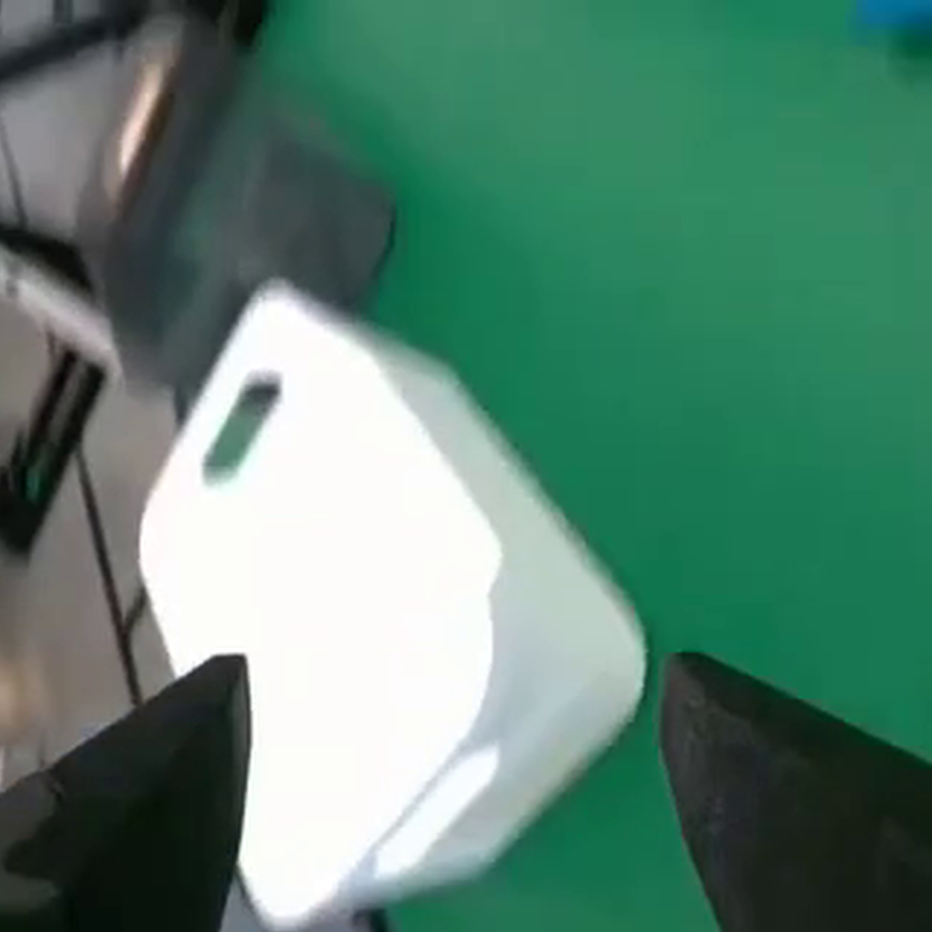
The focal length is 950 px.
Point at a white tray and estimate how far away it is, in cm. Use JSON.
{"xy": [385, 624], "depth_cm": 38.9}
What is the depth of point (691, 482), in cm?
30.7
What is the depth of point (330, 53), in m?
0.499
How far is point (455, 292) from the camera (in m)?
0.401
